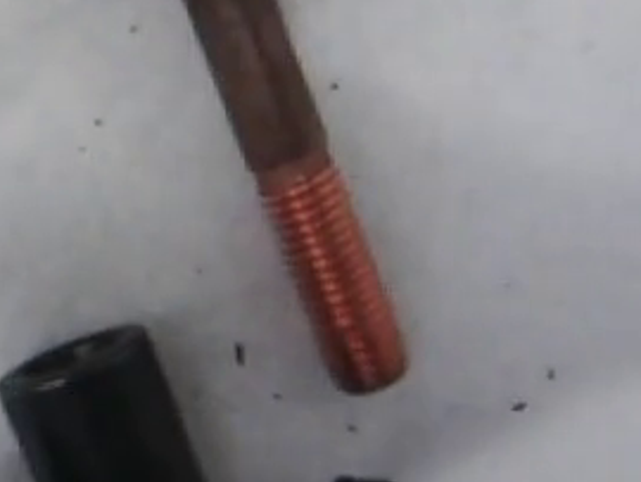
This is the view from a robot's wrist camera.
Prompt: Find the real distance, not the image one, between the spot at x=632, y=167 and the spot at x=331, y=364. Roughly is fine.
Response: 5 cm

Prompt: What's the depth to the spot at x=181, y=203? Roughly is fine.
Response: 13 cm

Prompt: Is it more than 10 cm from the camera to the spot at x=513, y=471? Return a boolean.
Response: true

